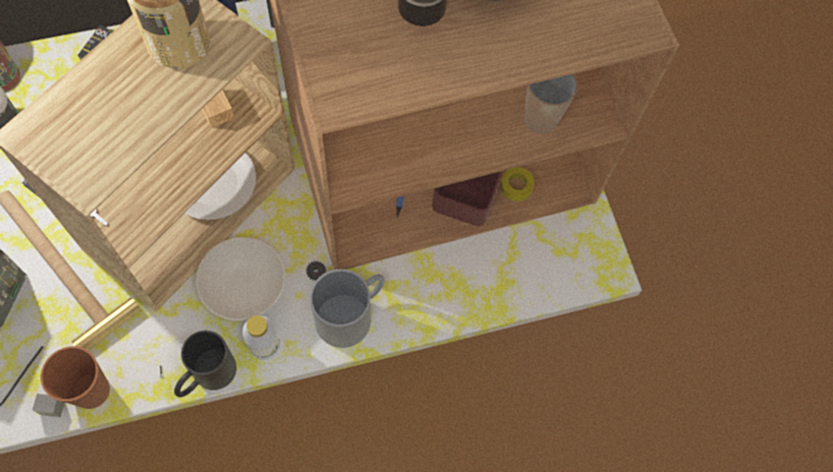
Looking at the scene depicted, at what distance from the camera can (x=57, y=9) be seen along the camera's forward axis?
1793 mm

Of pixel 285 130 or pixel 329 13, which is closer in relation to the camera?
pixel 329 13

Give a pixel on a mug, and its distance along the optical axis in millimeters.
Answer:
(343, 306), 1446 millimeters

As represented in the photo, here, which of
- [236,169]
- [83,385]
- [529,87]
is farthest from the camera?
[236,169]

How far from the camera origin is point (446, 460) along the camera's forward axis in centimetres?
221.0

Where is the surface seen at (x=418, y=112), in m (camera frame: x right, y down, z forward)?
(0.004, -0.181, 1.326)

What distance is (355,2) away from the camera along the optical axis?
1.121 m

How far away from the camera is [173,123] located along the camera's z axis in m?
1.144

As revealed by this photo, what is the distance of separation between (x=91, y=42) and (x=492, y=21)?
81.9 cm

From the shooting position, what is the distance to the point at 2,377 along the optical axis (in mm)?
1384

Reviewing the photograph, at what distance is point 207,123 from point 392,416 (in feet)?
3.655

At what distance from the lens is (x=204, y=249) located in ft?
4.832

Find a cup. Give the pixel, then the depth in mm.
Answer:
[549, 92], 1306 mm

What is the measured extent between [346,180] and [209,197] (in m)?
0.334

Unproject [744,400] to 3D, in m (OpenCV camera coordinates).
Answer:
(0.833, 0.418, 2.298)

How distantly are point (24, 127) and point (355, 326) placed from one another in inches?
20.73

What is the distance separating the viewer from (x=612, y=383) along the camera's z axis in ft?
7.555

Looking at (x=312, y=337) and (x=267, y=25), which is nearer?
(x=312, y=337)

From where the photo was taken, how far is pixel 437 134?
1.313 m
